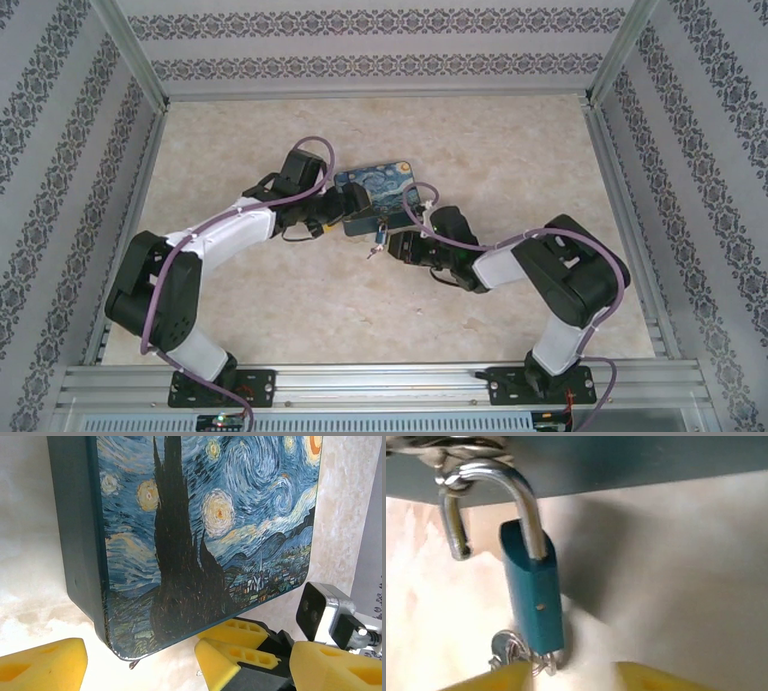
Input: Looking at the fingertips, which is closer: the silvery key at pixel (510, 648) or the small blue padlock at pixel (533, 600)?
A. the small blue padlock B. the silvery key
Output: A. the small blue padlock
